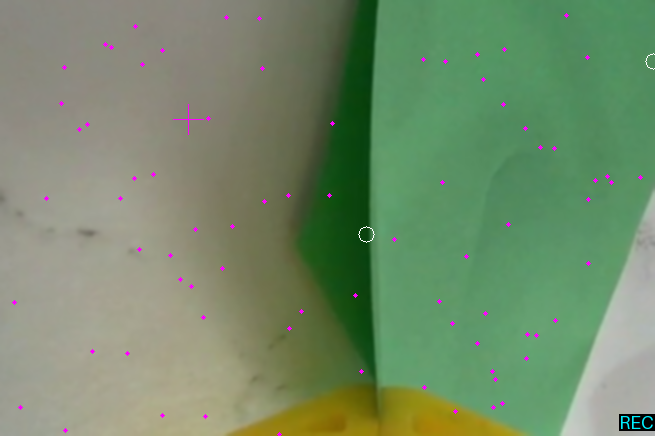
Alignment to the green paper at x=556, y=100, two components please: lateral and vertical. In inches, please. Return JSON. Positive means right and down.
{"right_in": 1.1, "down_in": -1.2}
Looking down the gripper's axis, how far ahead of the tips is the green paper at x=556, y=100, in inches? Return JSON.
{"result_in": 1.6}
